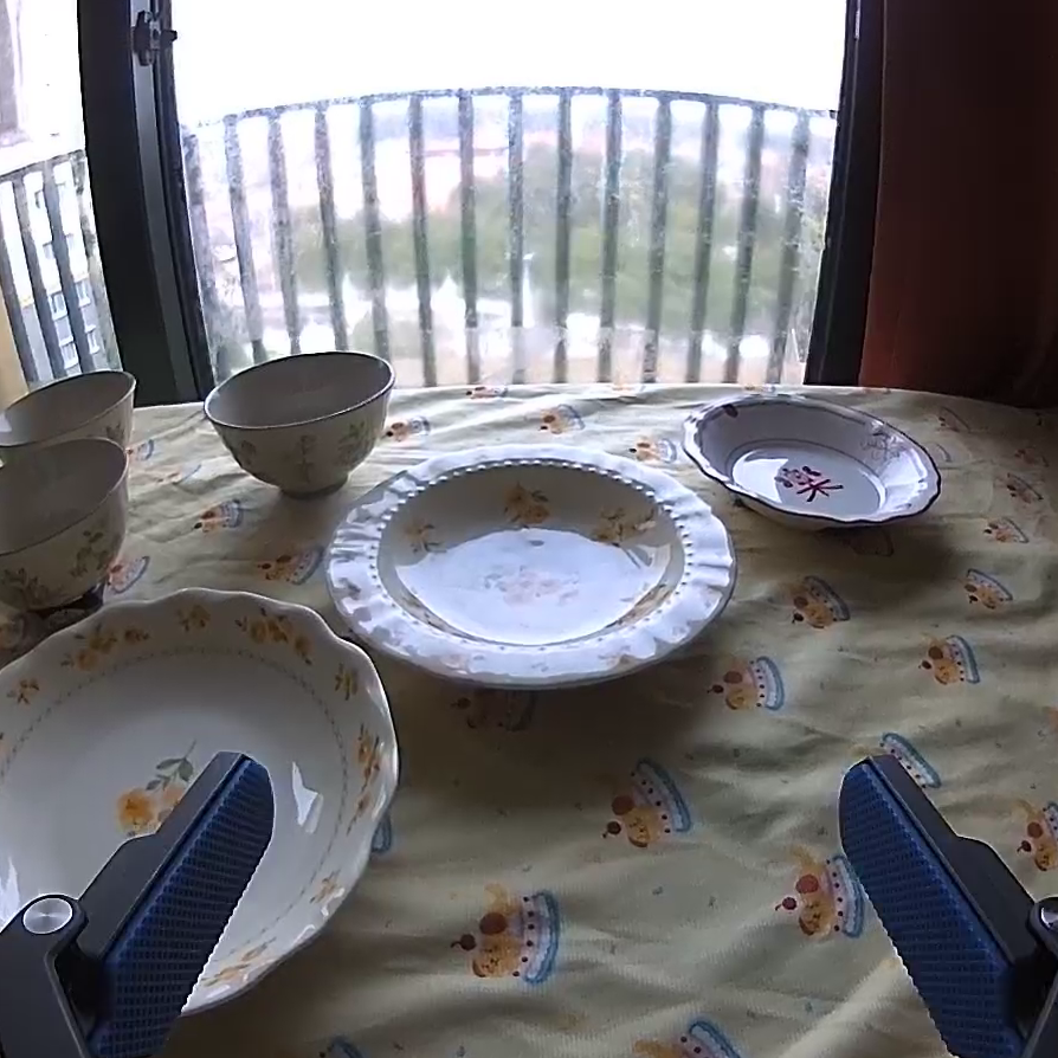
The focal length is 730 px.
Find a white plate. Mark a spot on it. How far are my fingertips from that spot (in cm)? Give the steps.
Where the fingertips would meet: pixel (560, 761), depth ~ 12.9 cm
White plate: pixel (504, 567), depth ~ 39.4 cm
Forward = object depth - fingertip depth = 39.4 - 12.9 = 26.5 cm
Right of the fingertips ~ -2.8 cm
Down from the fingertips ~ -3.3 cm
Distance = sqrt(forward**2 + right**2 + down**2) = sqrt(26.5**2 + (-2.8)**2 + (-3.3)**2) = 26.9 cm
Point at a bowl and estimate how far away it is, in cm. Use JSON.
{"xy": [281, 428], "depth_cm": 39.4}
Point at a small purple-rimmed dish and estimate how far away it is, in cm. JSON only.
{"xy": [800, 460], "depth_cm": 49.9}
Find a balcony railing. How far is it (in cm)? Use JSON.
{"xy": [537, 231], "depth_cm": 73.7}
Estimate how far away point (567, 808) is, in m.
0.278
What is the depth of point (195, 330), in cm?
73.2
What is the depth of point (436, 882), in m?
0.248
